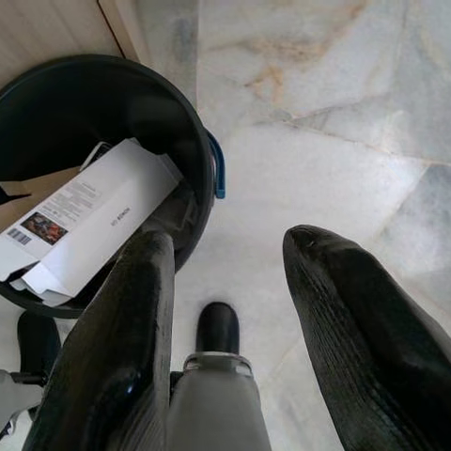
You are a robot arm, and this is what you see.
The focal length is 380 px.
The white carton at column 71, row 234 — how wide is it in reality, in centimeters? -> Somewhere near 11.0 centimeters.
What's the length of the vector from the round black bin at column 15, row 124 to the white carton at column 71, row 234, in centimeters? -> Somewhere around 15.5 centimeters.
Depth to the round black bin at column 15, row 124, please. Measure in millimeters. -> I'd estimate 476 millimeters.
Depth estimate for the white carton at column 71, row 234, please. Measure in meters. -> Depth: 0.470 meters.
